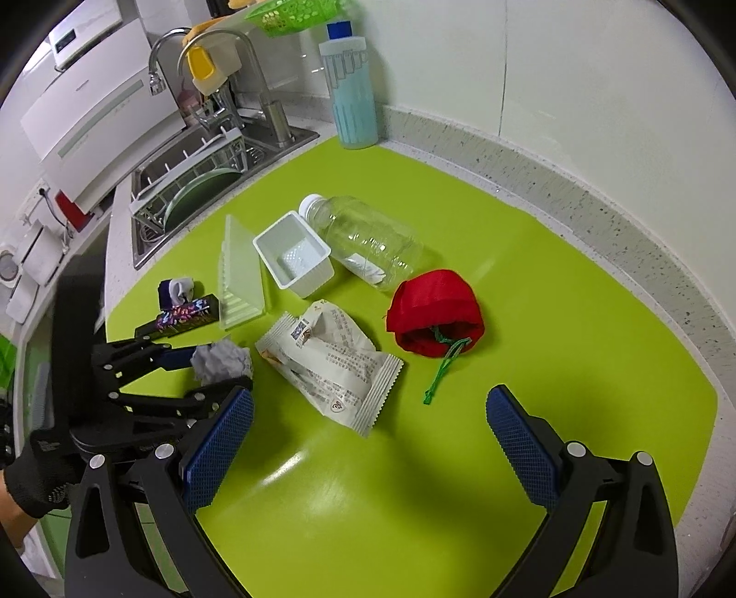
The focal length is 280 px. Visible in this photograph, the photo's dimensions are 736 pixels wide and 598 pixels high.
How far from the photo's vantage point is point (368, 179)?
13.29 inches

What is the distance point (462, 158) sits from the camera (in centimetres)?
31.4

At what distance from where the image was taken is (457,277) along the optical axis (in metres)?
0.188

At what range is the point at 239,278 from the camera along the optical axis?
23.0cm

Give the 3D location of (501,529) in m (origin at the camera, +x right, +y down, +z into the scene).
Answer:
(0.091, 0.153, 0.140)

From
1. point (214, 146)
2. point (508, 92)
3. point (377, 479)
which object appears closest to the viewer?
point (377, 479)

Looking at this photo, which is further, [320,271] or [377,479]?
[320,271]

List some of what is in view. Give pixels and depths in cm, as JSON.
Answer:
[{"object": "wrapper", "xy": [336, 363], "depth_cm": 18.4}, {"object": "pouch", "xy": [434, 317], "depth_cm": 17.5}, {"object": "blue-capped bottle", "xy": [351, 92], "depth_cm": 30.0}, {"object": "sink", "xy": [170, 159], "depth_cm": 73.0}]

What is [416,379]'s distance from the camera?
0.207m

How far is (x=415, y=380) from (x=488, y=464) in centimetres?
8.5

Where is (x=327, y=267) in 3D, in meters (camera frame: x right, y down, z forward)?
(-0.038, -0.037, 0.237)

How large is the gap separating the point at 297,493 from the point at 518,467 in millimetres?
165

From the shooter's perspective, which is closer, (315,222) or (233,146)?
(315,222)

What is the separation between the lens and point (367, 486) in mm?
173

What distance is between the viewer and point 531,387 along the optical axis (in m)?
0.189

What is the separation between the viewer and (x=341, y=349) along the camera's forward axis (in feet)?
0.634

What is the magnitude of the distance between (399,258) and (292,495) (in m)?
0.200

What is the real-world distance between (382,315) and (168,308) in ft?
0.759
